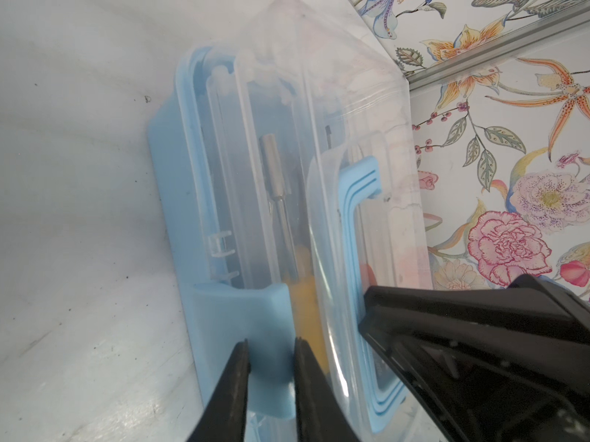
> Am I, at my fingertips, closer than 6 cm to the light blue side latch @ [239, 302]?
Yep.
